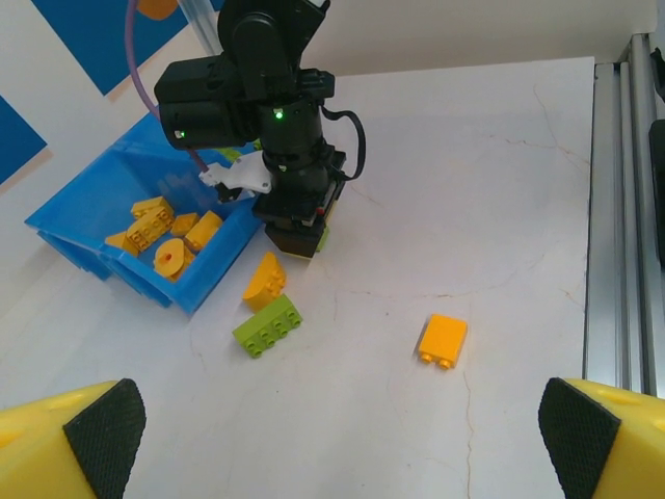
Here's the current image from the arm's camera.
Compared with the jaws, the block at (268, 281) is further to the left in the image.
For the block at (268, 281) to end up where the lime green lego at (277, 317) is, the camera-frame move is 1.4 centimetres right, 3.3 centimetres down and 3.4 centimetres back.
